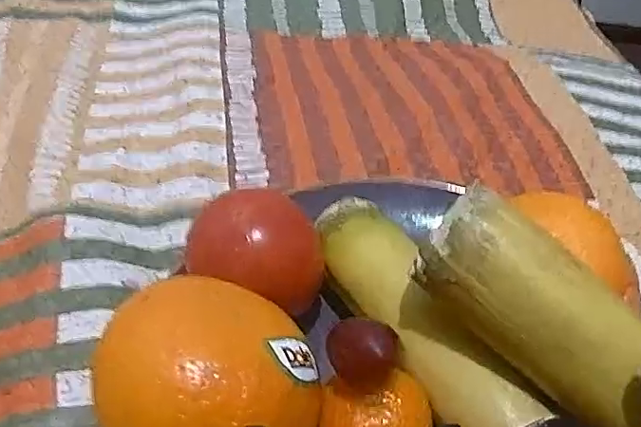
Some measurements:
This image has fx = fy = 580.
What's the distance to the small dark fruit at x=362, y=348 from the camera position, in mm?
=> 165 millimetres
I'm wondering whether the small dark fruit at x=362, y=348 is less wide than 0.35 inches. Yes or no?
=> no
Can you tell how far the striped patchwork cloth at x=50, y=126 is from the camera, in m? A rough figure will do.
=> 0.26 metres
